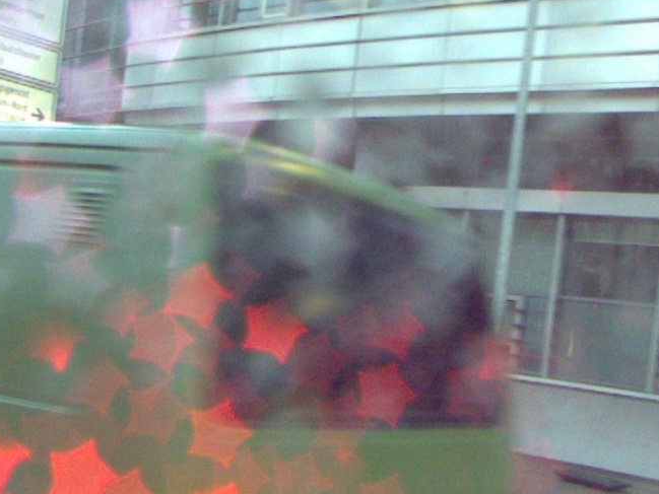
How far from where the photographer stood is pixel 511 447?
10.1ft

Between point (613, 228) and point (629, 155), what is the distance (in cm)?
95

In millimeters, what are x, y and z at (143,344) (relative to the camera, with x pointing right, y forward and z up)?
(-367, 2044, -191)

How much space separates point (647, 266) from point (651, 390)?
4.56 metres

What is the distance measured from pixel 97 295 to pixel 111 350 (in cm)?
13

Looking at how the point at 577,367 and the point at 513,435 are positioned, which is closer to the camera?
the point at 513,435

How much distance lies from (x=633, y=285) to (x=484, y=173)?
14.8ft

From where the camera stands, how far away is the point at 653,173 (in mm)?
12754

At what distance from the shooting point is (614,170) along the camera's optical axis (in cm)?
1313

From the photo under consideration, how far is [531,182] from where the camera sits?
13.9 m

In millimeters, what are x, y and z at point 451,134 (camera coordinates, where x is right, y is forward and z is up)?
(1806, 14632, 1550)

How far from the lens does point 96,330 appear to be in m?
2.07

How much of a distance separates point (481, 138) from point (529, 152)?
86cm

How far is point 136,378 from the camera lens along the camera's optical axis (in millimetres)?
2002

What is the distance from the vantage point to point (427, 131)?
1491cm

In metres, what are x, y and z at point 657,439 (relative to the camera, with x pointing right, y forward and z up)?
(3.98, 11.64, -2.23)

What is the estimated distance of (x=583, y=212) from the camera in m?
13.1

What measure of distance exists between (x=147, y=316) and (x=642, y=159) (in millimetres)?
11778

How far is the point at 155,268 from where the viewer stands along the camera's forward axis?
6.91 feet
